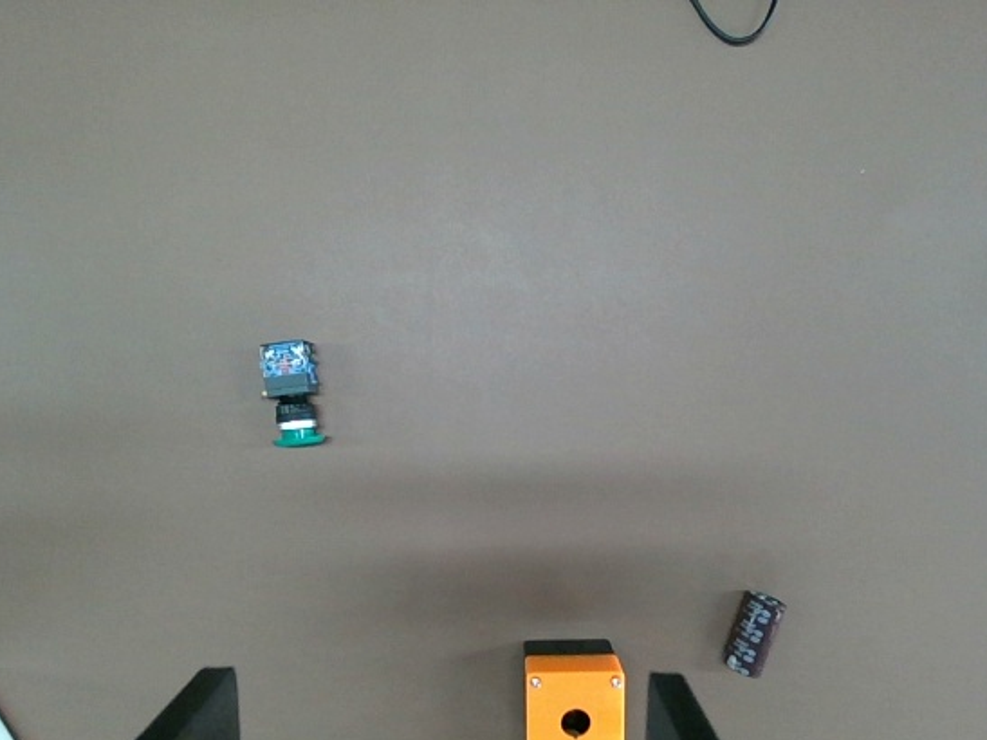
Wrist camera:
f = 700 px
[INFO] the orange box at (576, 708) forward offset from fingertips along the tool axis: 33 cm
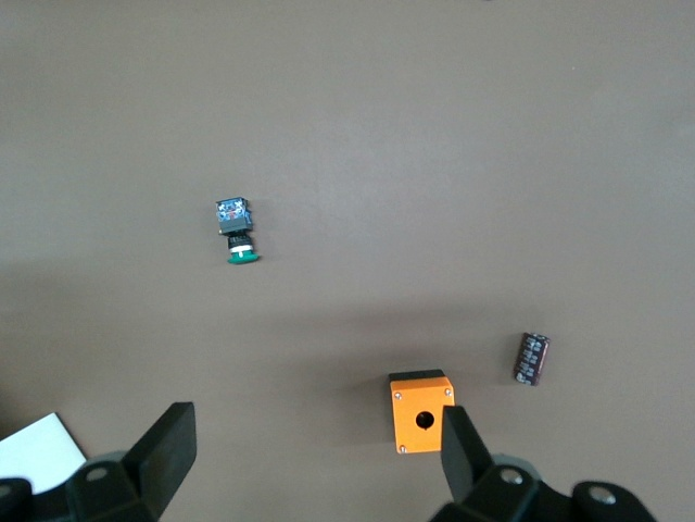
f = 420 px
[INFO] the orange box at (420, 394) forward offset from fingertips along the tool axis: 31 cm
